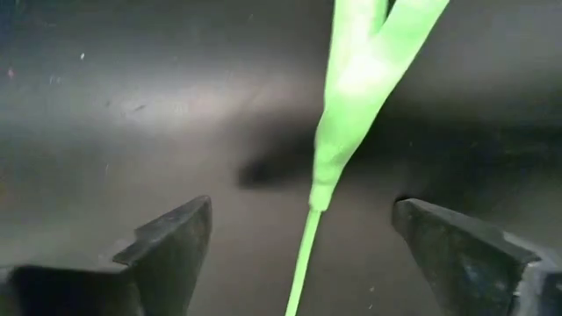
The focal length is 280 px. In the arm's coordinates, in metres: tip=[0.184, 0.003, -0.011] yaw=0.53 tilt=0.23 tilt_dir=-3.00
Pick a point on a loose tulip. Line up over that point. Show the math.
Loose tulip: pixel (338, 167)
Where the gripper would land: (314, 203)
Gap right in the image ≈ 0.008 m
Gap up in the image ≈ 0.016 m
Image right, in the arm's axes = (cos(yaw), sin(yaw)) = (cos(0.53), sin(0.53)) = (0.863, 0.506)
Image up, in the arm's axes = (-sin(yaw), cos(yaw)) = (-0.506, 0.863)
Move = gap right · image right + gap up · image up = 0.008 · (0.863, 0.506) + 0.016 · (-0.506, 0.863) = (-0.001, 0.018) m
Target = tip + move = (0.184, 0.003) + (-0.001, 0.018) = (0.183, 0.021) m
Length of the move = √((-0.001)² + 0.018²) = 0.018 m
Lined up already (within 0.02 m)? 0.018 < 0.02, so yes
